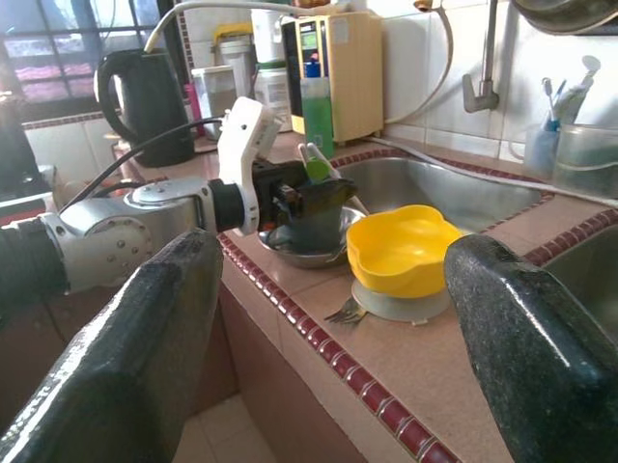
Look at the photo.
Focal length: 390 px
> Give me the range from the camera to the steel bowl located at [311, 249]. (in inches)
Depth: 17.2 inches.
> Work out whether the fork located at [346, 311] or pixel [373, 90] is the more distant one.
That's pixel [373, 90].
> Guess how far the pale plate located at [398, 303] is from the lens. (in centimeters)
Looks like 34.6 centimeters.
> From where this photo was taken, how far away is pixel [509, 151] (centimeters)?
Pixel [509, 151] sits about 74.3 centimeters away.
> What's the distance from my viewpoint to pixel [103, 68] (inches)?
I'd say 32.0 inches.
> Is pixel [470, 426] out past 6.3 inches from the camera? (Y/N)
Y
